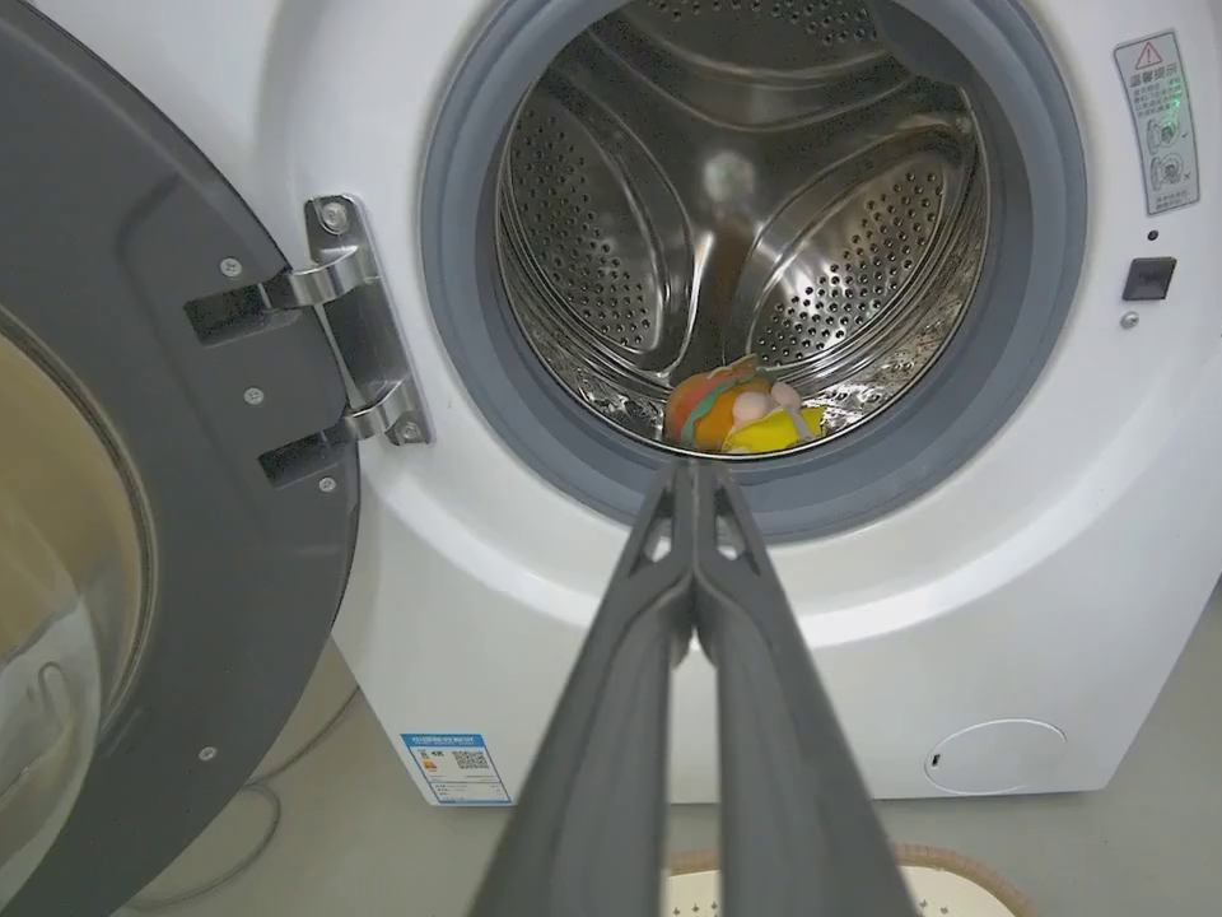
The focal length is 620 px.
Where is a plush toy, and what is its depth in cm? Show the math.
Pixel: (737, 415)
Edge pixels: (667, 405), (802, 405)
Size in the image = 802 − 667 = 135 px
True size ≈ 12.5 cm
Distance from the camera = focal length × true size ÷ size in the image = 620 × 12.5 ÷ 135 = 57.4 cm
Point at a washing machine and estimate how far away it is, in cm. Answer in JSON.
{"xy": [340, 246], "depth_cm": 31.5}
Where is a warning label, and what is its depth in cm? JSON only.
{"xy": [1150, 59], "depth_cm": 26.6}
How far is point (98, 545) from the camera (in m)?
0.245
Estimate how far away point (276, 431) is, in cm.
29.4
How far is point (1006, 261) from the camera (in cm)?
34.4
